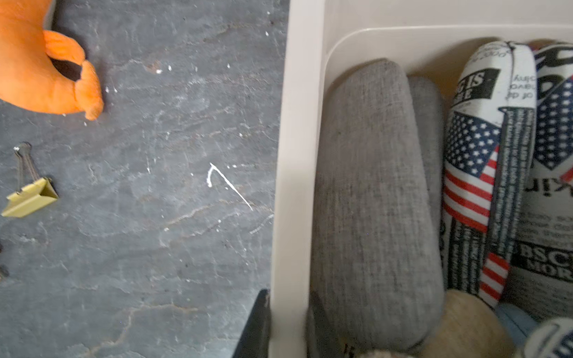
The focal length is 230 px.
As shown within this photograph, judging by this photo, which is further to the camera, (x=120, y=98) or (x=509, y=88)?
(x=120, y=98)

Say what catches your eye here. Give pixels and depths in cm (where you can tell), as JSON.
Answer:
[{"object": "yellow binder clip", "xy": [31, 196], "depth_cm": 27.5}, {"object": "grey fabric case", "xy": [373, 204]}, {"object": "tan case", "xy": [466, 327]}]

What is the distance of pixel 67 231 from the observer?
28.3cm

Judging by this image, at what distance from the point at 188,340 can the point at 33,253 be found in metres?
0.212

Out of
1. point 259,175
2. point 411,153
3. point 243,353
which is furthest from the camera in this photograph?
point 259,175

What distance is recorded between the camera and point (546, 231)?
0.378 ft

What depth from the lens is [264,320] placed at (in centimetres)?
7.7

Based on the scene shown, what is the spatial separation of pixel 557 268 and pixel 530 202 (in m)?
0.030

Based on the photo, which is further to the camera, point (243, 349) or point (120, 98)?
point (120, 98)

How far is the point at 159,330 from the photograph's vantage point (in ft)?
0.882

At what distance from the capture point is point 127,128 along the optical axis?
0.280 metres

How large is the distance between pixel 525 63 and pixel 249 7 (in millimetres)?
266

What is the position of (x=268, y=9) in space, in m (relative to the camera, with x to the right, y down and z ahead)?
(-0.021, -0.188, 0.269)

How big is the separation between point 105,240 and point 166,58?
0.698 feet

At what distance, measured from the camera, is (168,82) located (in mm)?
277

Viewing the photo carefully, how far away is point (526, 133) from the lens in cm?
11.8

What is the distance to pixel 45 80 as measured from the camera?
0.253m

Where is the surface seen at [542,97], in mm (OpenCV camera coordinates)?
(137, -41, 120)
